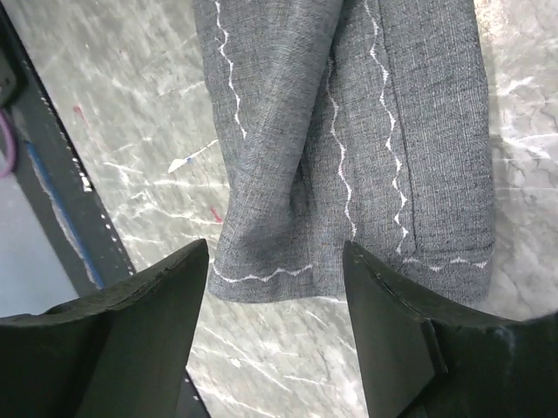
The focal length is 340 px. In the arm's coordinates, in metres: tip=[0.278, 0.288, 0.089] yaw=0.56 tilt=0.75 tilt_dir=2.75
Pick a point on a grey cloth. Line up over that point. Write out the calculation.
Grey cloth: at (351, 102)
Where the gripper would land: (329, 211)
Gap right in the image: about 0.011 m
Gap up in the image: about 0.061 m
Image right, in the arm's axes = (cos(yaw), sin(yaw)) = (cos(0.56), sin(0.56)) = (0.847, 0.531)
Image up, in the arm's axes = (-sin(yaw), cos(yaw)) = (-0.531, 0.847)
Move = gap right * image right + gap up * image up = 0.011 * (0.847, 0.531) + 0.061 * (-0.531, 0.847) = (-0.023, 0.058) m
Target = tip + move = (0.278, 0.288) + (-0.023, 0.058) = (0.255, 0.346) m
Distance to move = sqrt((-0.023)^2 + 0.058^2) = 0.062 m
Lined up to begin with (within 0.02 m)? 0.062 >= 0.02, so no
